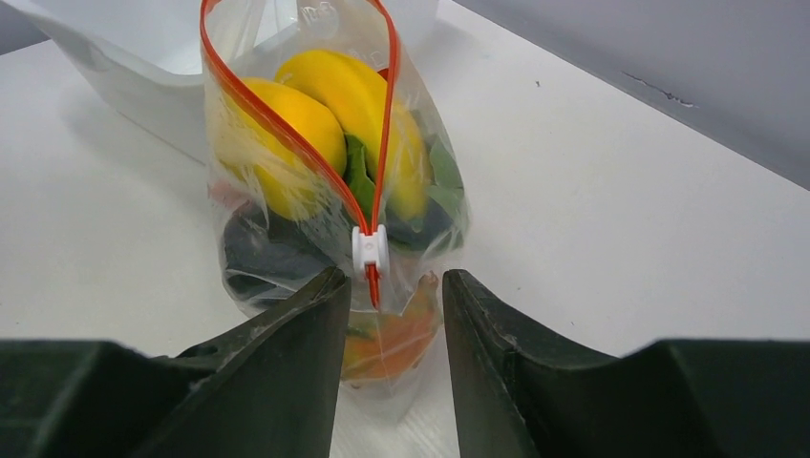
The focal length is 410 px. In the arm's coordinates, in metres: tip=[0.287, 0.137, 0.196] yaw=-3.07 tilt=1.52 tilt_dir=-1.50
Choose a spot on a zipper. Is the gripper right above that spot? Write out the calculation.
Zipper: pixel (271, 121)
Where the gripper would land: (397, 409)
Gap right in the picture: about -0.051 m
Gap up in the picture: about 0.061 m
Picture right, in the arm's axes = (cos(yaw), sin(yaw)) = (cos(-3.07), sin(-3.07)) = (-0.997, -0.072)
Picture up, in the arm's axes = (-sin(yaw), cos(yaw)) = (0.072, -0.997)
Move = gap right * picture right + gap up * picture up = -0.051 * (-0.997, -0.072) + 0.061 * (0.072, -0.997) = (0.055, -0.057) m
Target = tip + move = (0.287, 0.137) + (0.055, -0.057) = (0.342, 0.080) m
Distance to move = sqrt(0.055^2 + (-0.057)^2) = 0.079 m
Lined up (within 0.02 m)? 0.079 >= 0.02, so no
